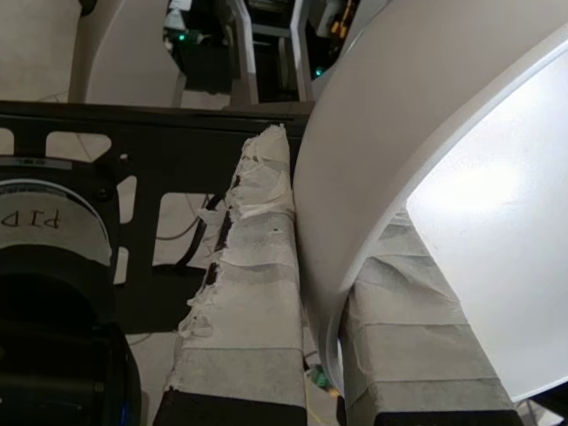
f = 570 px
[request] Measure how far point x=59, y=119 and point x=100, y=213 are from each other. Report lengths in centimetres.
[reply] 5.5
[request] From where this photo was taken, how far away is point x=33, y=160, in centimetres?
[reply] 30.8
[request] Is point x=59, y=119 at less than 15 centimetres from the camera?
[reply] No
